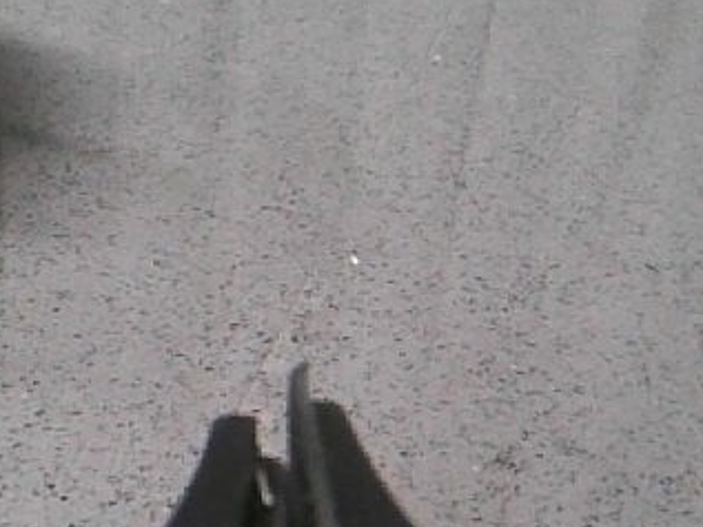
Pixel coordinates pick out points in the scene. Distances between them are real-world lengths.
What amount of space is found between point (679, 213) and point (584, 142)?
6.3cm

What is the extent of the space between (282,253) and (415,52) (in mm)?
210

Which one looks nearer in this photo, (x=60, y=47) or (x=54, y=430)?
(x=54, y=430)

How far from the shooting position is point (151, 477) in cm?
32.4

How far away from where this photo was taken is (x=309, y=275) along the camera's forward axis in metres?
0.41

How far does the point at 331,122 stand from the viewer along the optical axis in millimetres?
514

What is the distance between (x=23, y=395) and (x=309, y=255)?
0.417ft

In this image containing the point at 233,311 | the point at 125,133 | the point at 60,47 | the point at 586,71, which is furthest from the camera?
the point at 586,71

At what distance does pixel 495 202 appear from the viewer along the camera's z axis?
0.47 meters

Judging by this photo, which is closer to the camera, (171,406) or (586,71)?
(171,406)

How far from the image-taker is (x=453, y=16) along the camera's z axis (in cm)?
63.6

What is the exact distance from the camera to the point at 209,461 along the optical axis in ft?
0.33

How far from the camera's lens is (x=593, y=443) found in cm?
35.8

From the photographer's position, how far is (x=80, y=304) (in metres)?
0.38

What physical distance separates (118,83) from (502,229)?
0.20m

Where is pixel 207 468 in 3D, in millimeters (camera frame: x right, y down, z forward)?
(-13, 18, 99)

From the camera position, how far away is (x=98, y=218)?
1.405 ft

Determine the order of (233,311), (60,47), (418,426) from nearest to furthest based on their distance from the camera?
(418,426) → (233,311) → (60,47)

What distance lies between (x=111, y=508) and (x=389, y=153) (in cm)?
23.5

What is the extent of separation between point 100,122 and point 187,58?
8.4 centimetres

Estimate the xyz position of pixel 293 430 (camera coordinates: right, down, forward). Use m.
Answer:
(-0.006, 0.016, 0.108)

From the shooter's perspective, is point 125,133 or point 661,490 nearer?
point 661,490

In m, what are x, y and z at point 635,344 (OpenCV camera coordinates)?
(0.100, 0.028, 0.402)
